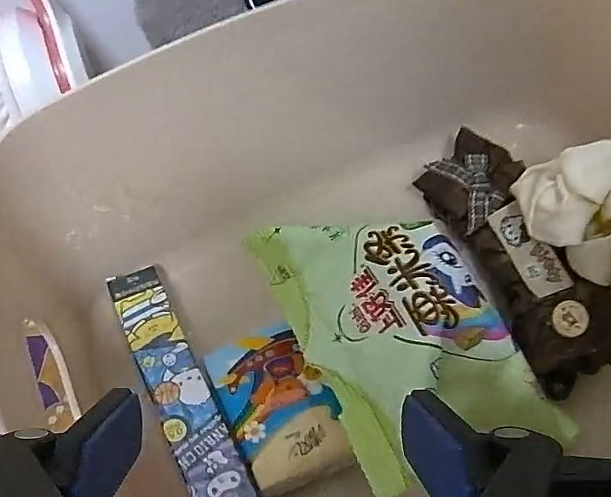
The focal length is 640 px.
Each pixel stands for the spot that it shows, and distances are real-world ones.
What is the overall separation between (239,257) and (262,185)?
0.107ft

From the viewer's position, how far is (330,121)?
0.855 feet

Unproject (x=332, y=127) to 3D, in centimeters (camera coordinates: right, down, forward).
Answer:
(1.2, -5.1, 26.3)

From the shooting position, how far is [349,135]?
0.884 feet

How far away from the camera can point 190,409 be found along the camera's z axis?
23.2 centimetres

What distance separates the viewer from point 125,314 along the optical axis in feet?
0.835

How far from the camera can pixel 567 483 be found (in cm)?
8.5

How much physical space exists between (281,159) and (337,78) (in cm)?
4.2

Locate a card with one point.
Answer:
[543,268]

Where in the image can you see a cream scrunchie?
(600, 213)

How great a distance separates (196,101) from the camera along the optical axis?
0.749 feet

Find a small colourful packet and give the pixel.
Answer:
(285, 418)

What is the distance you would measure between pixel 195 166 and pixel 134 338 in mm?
74

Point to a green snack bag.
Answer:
[404, 324]

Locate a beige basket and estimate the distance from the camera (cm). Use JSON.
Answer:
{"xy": [208, 94], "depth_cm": 22.8}

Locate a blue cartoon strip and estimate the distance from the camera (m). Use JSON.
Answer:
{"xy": [182, 418], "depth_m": 0.230}

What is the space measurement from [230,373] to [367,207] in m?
0.095

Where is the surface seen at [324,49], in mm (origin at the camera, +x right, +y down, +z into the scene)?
(7, -76, 234)

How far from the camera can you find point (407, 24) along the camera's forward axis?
0.240 m

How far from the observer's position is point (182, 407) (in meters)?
0.233
